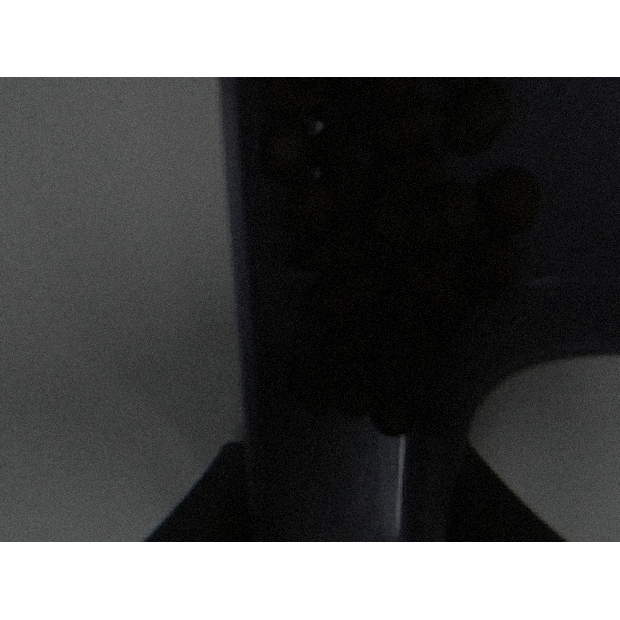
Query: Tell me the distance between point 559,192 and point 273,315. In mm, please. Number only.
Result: 51
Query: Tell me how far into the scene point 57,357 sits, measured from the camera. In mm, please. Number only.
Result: 126
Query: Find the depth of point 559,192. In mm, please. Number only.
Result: 112
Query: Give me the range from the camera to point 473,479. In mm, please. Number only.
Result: 100
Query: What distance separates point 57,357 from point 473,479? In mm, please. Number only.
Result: 75
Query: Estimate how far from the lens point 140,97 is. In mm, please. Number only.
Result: 109
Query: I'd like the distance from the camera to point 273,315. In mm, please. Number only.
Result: 117
